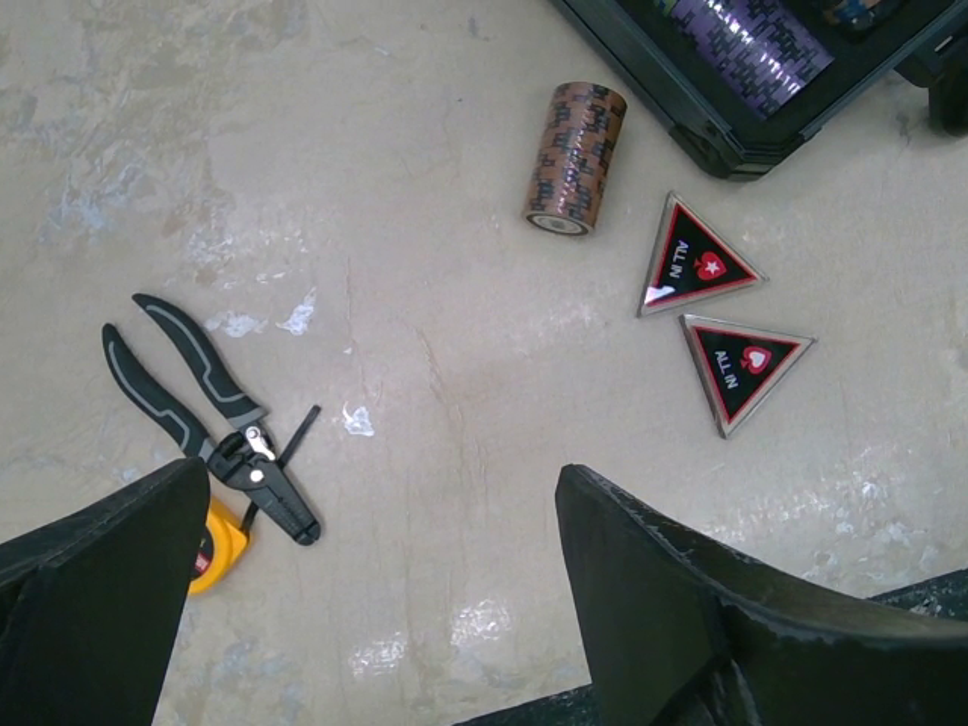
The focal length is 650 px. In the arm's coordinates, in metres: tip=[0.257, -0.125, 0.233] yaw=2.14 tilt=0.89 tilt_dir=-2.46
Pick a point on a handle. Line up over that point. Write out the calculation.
Handle: pixel (242, 412)
Where the gripper would land: (449, 427)
Gap right in the image ≈ -0.117 m
Gap up in the image ≈ 0.008 m
Image right, in the arm's axes = (cos(yaw), sin(yaw)) = (cos(2.14), sin(2.14)) = (-0.539, 0.842)
Image up, in the arm's axes = (-sin(yaw), cos(yaw)) = (-0.842, -0.539)
Move = gap right * image right + gap up * image up = -0.117 * (-0.539, 0.842) + 0.008 * (-0.842, -0.539) = (0.056, -0.103) m
Target = tip + move = (0.257, -0.125) + (0.056, -0.103) = (0.313, -0.228) m
Length of the move = sqrt(0.056^2 + (-0.103)^2) = 0.117 m
Lined up before moving (within 0.02 m)? 0.117 >= 0.02, so no
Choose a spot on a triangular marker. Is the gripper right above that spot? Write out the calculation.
Triangular marker: pixel (746, 356)
Where the gripper would land: (449, 427)
Gap right in the image ≈ 0.159 m
Gap up in the image ≈ 0.041 m
Image right, in the arm's axes = (cos(yaw), sin(yaw)) = (cos(2.14), sin(2.14)) = (-0.539, 0.842)
Image up, in the arm's axes = (-sin(yaw), cos(yaw)) = (-0.842, -0.539)
Move = gap right * image right + gap up * image up = 0.159 * (-0.539, 0.842) + 0.041 * (-0.842, -0.539) = (-0.120, 0.112) m
Target = tip + move = (0.257, -0.125) + (-0.120, 0.112) = (0.137, -0.013) m
Length of the move = sqrt((-0.120)^2 + 0.112^2) = 0.164 m
Lined up (within 0.02 m)? 0.164 >= 0.02, so no
